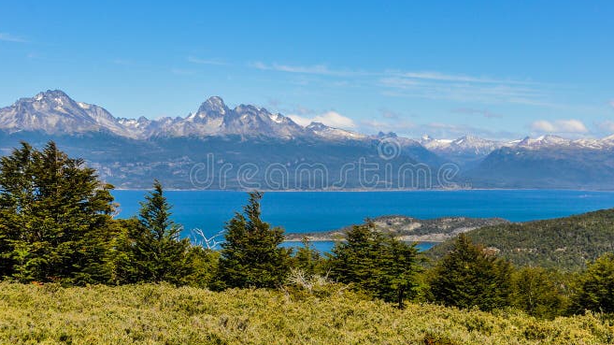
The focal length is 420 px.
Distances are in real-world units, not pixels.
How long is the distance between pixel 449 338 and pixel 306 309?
7.08 meters

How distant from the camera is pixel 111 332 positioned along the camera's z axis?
36.0ft

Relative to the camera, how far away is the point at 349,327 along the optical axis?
1385cm

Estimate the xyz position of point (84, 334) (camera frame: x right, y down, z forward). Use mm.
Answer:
(-5341, 3899, 10652)

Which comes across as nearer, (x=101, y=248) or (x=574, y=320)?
(x=574, y=320)

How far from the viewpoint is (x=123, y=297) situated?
18652mm

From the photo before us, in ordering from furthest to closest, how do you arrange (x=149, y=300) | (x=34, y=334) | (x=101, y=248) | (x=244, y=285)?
(x=244, y=285) → (x=101, y=248) → (x=149, y=300) → (x=34, y=334)

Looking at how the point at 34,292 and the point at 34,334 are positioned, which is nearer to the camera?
the point at 34,334

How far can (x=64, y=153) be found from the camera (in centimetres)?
3867

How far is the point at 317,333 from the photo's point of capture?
1284 cm

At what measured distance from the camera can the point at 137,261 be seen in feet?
136

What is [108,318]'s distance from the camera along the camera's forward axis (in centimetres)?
1327

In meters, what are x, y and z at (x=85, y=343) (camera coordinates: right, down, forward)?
(-4.90, 3.80, 9.82)

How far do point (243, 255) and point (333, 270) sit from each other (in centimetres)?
1076

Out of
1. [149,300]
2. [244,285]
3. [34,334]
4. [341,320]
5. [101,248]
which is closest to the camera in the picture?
[34,334]

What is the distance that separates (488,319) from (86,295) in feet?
52.5

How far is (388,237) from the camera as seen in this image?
4965 cm

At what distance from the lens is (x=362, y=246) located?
49.5 meters

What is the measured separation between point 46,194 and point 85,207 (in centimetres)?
308

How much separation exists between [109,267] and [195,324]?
27244mm

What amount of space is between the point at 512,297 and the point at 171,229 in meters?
44.8

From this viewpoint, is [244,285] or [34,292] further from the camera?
[244,285]

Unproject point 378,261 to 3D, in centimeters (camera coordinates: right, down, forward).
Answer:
(787, 964, 4586)
